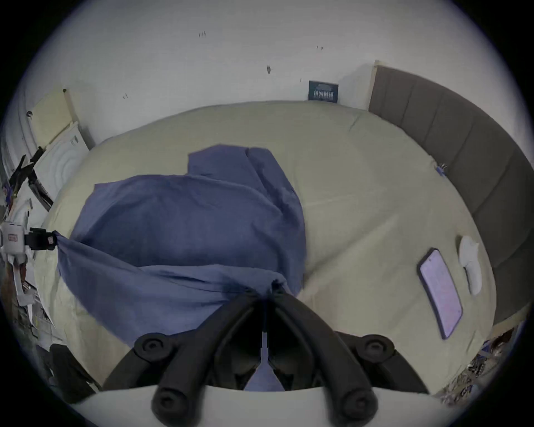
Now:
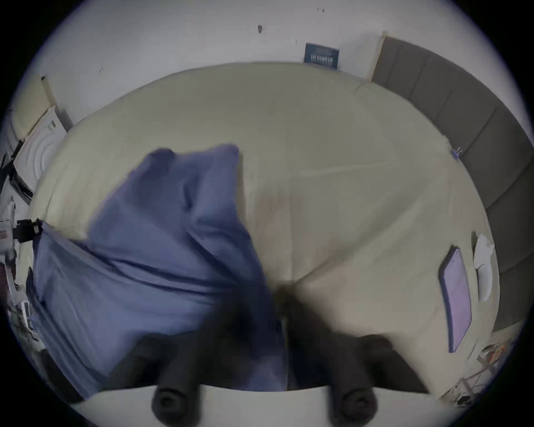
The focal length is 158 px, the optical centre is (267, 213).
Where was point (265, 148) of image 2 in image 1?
[272, 147]
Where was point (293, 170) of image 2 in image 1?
[294, 161]
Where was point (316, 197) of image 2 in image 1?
[311, 178]
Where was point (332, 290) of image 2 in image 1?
[326, 241]
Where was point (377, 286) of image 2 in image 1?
[367, 242]
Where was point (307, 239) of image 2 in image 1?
[304, 205]
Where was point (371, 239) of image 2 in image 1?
[358, 207]
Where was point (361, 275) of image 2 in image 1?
[351, 232]
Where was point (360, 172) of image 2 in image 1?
[349, 161]
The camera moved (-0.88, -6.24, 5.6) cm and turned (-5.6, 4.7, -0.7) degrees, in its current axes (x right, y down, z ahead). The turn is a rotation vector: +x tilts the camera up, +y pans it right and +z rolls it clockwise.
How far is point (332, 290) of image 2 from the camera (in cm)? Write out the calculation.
Match in image 1: (326, 241)
Lens distortion: too large to triangulate
Depth by eye: about 14.2 cm
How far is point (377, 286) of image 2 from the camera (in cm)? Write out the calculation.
Match in image 1: (367, 242)
Lens distortion: too large to triangulate
Depth by eye: about 14.2 cm
